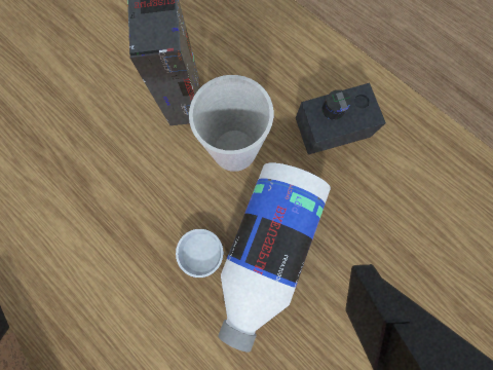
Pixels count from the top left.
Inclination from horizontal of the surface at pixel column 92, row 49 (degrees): 0 degrees
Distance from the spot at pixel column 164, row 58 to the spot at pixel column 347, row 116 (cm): 17 cm
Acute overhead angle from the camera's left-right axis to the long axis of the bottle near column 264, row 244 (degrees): 69 degrees
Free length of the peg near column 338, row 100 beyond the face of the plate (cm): 2 cm
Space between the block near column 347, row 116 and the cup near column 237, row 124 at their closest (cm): 4 cm
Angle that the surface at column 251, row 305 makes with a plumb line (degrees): 58 degrees
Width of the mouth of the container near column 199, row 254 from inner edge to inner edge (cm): 4 cm
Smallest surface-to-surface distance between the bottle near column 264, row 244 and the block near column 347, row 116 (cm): 4 cm
